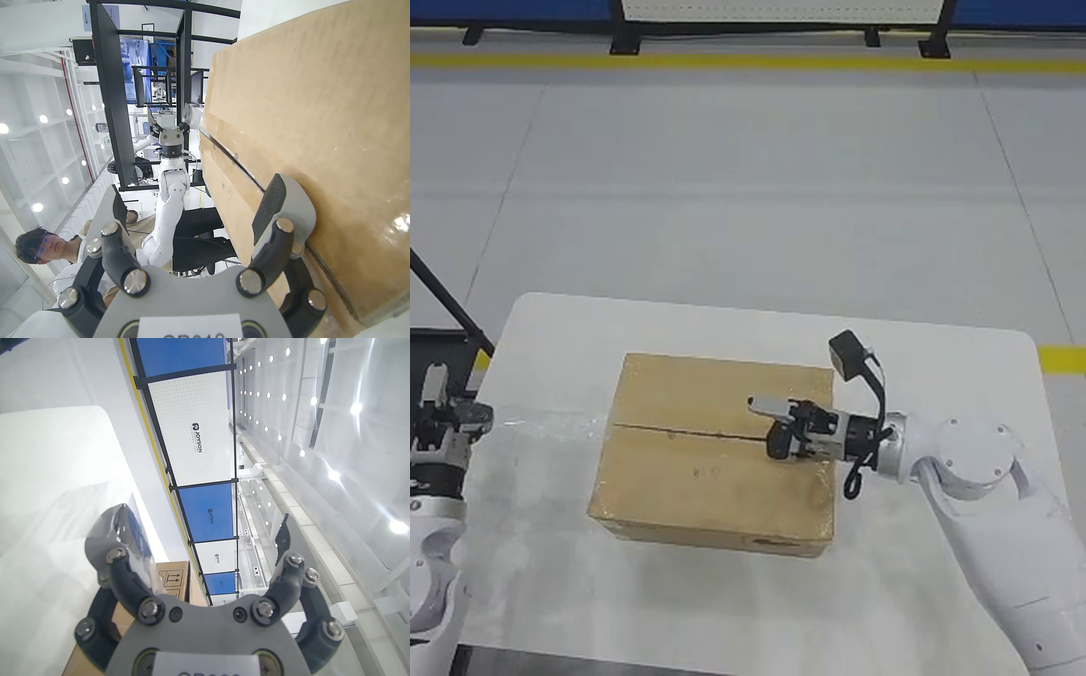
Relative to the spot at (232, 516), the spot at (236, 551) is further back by 0.66 m.
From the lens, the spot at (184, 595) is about 0.25 m away.
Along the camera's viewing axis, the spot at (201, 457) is 2.28 m out.
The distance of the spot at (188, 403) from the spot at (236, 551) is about 3.09 m.
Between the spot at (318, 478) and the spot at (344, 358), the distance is 5.28 m.
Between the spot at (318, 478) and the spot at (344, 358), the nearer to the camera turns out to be the spot at (344, 358).
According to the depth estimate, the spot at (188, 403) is 1.86 m from the camera.
